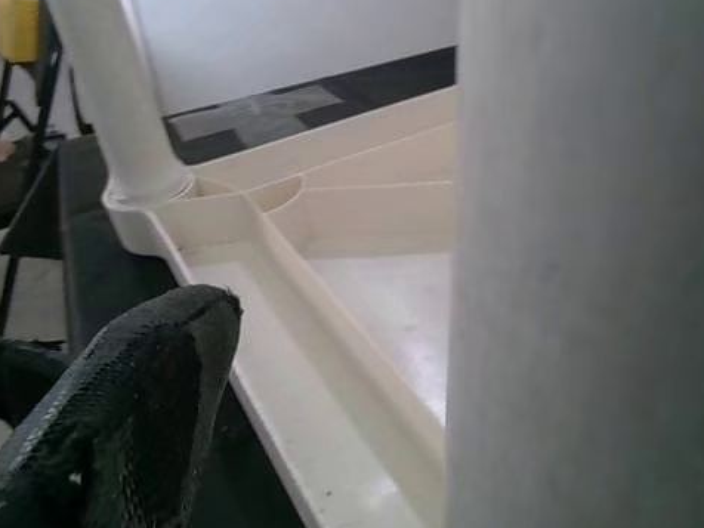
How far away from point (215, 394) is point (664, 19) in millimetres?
76

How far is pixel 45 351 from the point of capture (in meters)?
0.183

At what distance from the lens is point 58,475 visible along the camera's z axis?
63 millimetres

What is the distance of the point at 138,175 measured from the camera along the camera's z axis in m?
0.372

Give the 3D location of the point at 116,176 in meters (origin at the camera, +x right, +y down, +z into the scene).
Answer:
(-0.147, -0.055, 0.377)

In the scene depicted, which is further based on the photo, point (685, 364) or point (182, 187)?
point (182, 187)

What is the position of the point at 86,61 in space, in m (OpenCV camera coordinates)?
(-0.155, -0.118, 0.349)

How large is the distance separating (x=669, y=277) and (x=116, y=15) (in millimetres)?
358

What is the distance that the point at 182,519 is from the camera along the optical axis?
0.074m

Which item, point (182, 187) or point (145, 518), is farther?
point (182, 187)

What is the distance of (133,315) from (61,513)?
0.031 metres

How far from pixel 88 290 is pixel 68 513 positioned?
31.6 cm

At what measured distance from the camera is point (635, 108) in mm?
72

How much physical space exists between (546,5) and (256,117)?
54.9 cm

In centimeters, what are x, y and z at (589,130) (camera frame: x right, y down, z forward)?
(3.1, -1.7, 7.7)

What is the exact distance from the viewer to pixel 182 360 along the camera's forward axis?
0.268 ft

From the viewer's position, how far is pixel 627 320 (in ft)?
0.267

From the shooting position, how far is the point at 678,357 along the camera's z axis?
0.080 metres

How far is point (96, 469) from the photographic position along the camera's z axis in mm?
66
